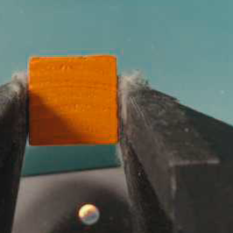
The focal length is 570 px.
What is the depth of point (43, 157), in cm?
33.0
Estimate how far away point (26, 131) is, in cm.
14.1
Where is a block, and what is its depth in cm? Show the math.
Position in the image: (73, 100)
Opposite edges: (28, 102), (118, 99)
Apparent size = √((118 - 28)² + (102 - 99)²) = 90 px
Actual size ≈ 2.2 cm
Depth = focal length · actual size / apparent size = 570 · 2.2 / 90 = 13.9 cm
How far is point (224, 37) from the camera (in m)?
0.333
